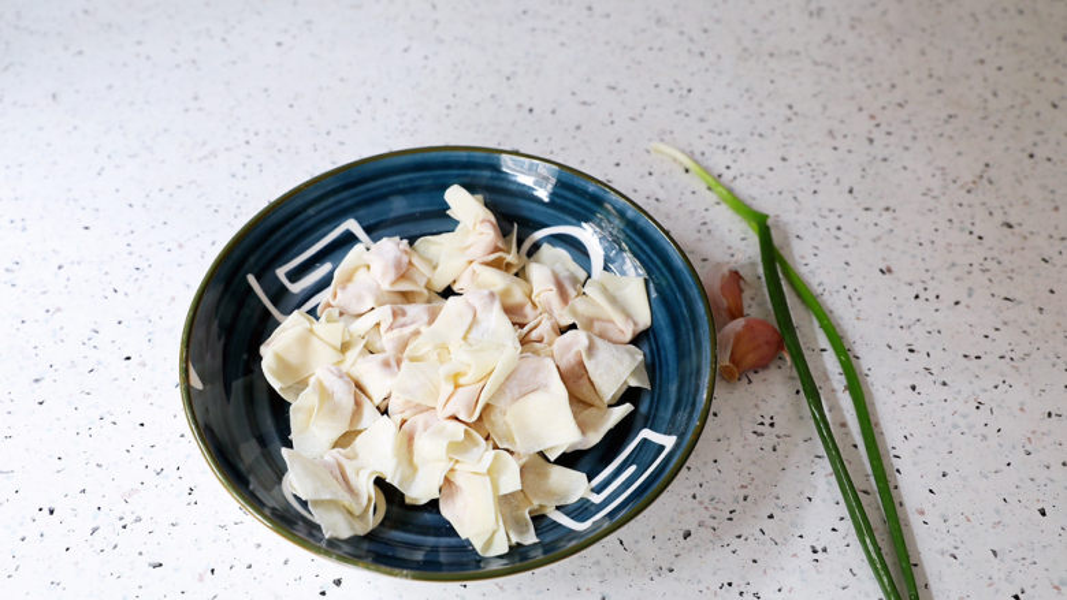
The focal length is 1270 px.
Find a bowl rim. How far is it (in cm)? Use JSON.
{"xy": [408, 571], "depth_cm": 43.9}
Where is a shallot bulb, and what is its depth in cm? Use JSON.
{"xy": [724, 294], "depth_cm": 55.8}
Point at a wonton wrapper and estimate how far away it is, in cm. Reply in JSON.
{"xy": [463, 356], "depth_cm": 49.5}
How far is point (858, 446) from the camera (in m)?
0.528
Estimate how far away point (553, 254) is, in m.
0.553
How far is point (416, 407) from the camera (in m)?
0.498
